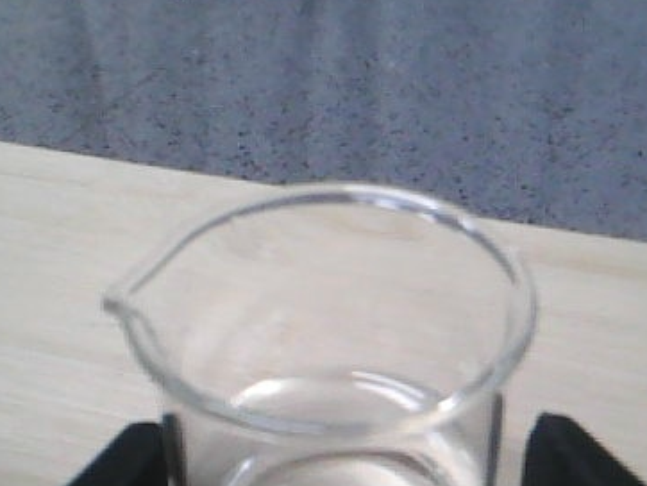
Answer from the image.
- Estimate how far the spot at pixel (453, 465) lies from the spot at pixel (460, 83) in the physical scene.
- Approximately 10.2 inches.
- In this photo, does the spot at pixel (513, 97) lie less than 30 inches from the point the shot was taken from?
- yes
- Checking: how far is the spot at pixel (372, 397) from my camera right now?
- Its depth is about 4.7 inches.
- What's the 3D distance the spot at pixel (513, 97) to the spot at pixel (456, 376)?
- They're about 9.1 inches apart.
- Quick one: the spot at pixel (426, 452) or the spot at pixel (587, 372), which is farther out from the camera?
- It would be the spot at pixel (587, 372).
- How far are the spot at pixel (372, 397) and the spot at pixel (426, 452) from each other?
- Roughly 0.4 inches in a straight line.
- What's the distance to the spot at pixel (453, 465) from the camera position?
- That's 4.5 inches.
